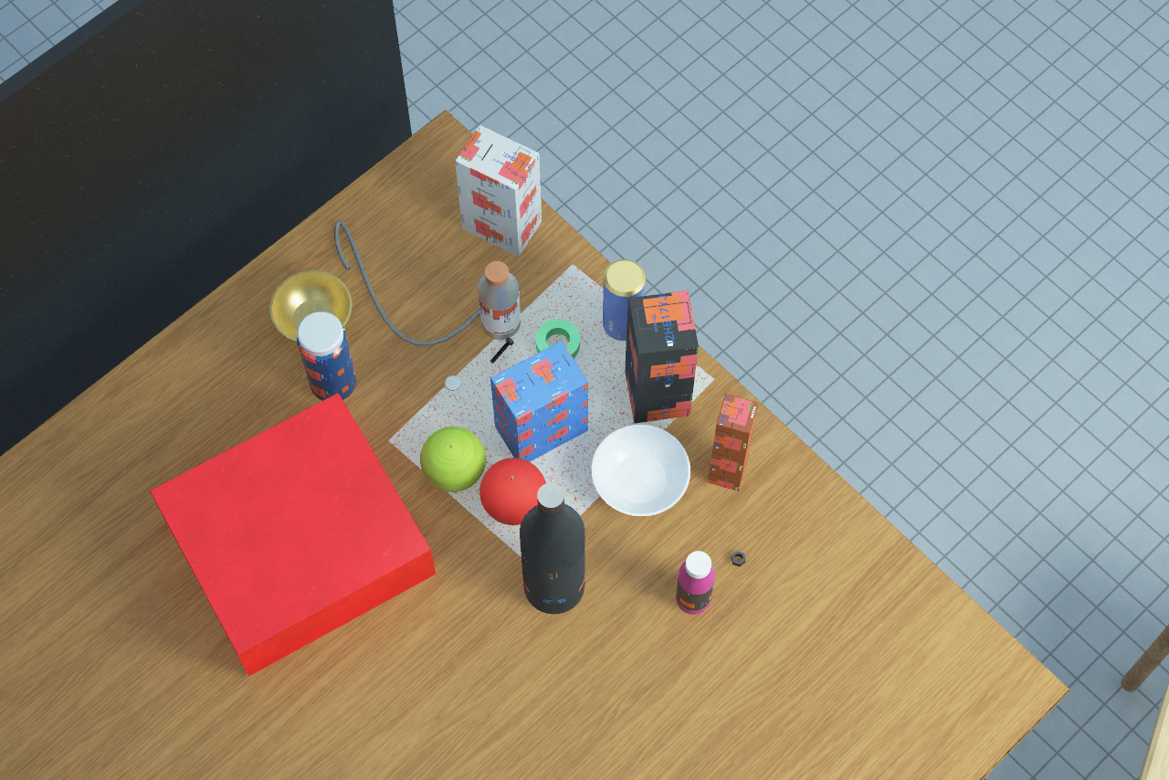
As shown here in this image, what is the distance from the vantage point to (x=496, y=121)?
360.2cm

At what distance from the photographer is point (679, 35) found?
3682 mm

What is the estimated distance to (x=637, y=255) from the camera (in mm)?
3488

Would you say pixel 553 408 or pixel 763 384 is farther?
pixel 763 384

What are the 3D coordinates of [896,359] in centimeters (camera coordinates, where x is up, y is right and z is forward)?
(5.2, 53.4, 340.4)

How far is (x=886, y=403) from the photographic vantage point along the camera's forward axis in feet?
11.05

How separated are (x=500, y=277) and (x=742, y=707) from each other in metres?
0.61

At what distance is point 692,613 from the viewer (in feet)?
8.04

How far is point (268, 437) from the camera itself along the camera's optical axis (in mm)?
2457

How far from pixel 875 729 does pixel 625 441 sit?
1.558 ft

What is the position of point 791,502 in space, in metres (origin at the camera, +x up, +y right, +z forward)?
(-0.143, 0.262, 2.518)

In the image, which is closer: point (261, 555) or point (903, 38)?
point (261, 555)

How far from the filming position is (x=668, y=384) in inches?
97.08

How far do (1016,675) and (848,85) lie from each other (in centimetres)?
151.4

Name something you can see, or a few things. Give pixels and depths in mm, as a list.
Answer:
- box (731,441): 2392 mm

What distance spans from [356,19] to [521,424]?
622 mm

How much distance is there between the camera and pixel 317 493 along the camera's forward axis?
242.6 cm

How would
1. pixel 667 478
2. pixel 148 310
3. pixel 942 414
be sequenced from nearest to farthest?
pixel 667 478 < pixel 148 310 < pixel 942 414
